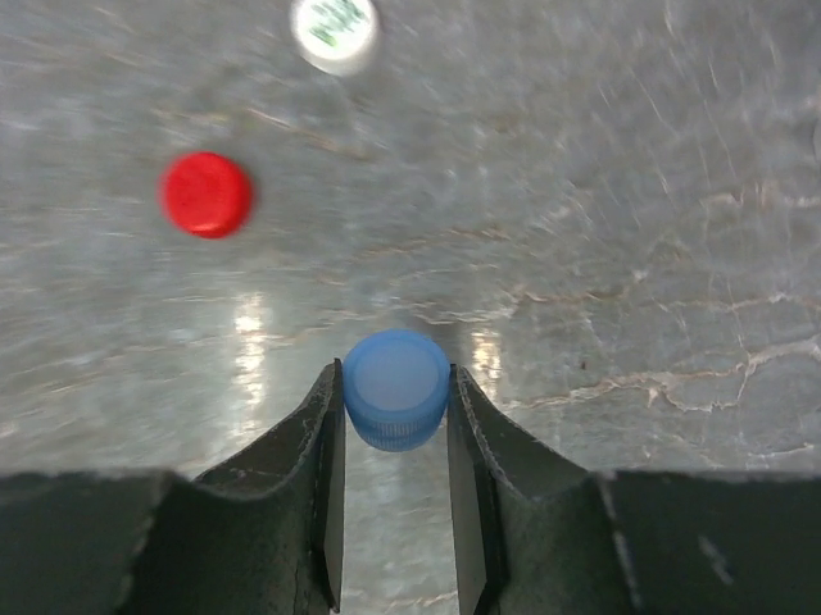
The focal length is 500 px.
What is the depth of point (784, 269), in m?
0.189
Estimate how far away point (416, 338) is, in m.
0.147
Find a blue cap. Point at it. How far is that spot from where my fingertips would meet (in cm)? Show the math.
Where the fingertips would meet: pixel (401, 378), depth ~ 14.9 cm
Blue cap: pixel (394, 372), depth ~ 14.2 cm
Ahead = object depth - fingertip depth = 14.2 - 14.9 = -0.7 cm
Right of the fingertips ~ -0.2 cm
Down from the fingertips ~ -0.3 cm
Distance = sqrt(ahead**2 + right**2 + down**2) = sqrt((-0.7)**2 + (-0.2)**2 + (-0.3)**2) = 0.8 cm
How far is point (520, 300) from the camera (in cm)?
19.2
